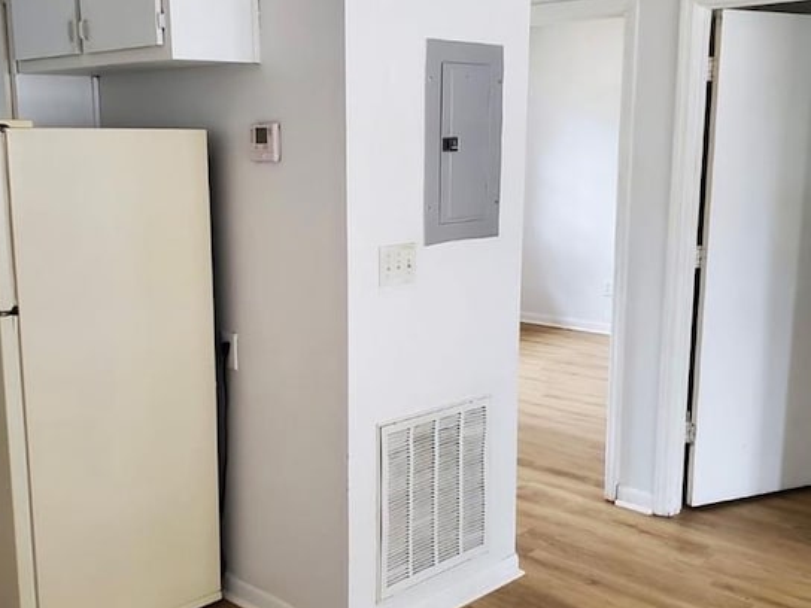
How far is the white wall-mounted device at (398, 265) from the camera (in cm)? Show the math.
Edge pixels: (397, 244), (397, 285)
Actual span ≈ 11.8 cm
Span in pixels = 285 − 244 = 41 px
Focal length ≈ 990 px
Depth = focal length × actual span / span in pixels = 990 × 11.8 / 41 = 284.9 cm
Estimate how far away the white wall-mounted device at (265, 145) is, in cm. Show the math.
Edge pixels: (265, 121), (265, 163)
Actual span ≈ 12.2 cm
Span in pixels = 163 − 121 = 42 px
Depth = focal length × actual span / span in pixels = 990 × 12.2 / 42 = 287.6 cm
